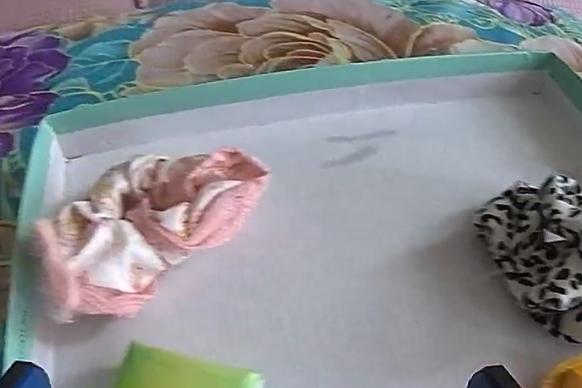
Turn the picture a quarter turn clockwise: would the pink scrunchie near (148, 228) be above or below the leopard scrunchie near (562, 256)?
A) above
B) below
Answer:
A
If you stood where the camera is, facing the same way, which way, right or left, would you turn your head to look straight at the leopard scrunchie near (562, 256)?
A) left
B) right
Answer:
B
